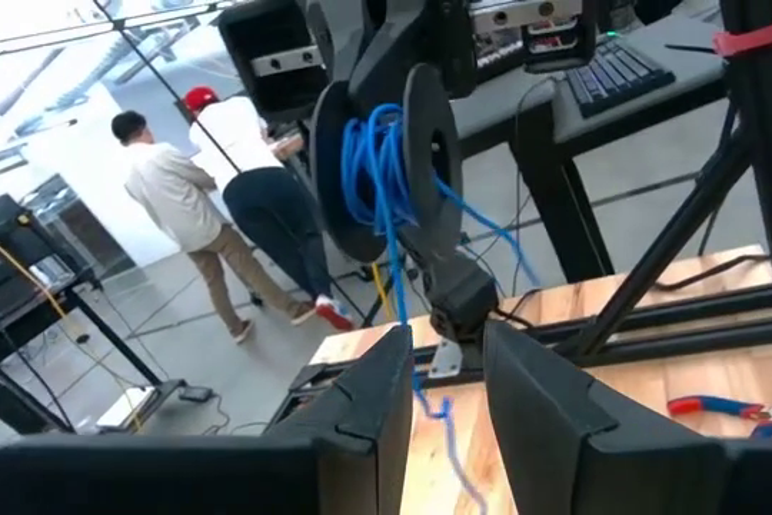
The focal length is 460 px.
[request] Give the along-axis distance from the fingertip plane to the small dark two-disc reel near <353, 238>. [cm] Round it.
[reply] Around 6 centimeters to go.
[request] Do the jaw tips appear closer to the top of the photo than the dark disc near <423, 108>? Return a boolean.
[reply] False.
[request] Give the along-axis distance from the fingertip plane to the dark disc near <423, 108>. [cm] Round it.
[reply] Around 7 centimeters to go.
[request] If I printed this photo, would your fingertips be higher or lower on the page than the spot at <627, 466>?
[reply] The fingertips are higher in the photo.
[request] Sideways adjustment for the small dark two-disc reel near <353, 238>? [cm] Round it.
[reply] That's 3 centimeters left.
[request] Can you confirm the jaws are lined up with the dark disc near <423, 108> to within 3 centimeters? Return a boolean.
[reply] false
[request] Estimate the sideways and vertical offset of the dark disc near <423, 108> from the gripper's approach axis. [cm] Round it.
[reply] Move 1 centimeter left and 5 centimeters up.
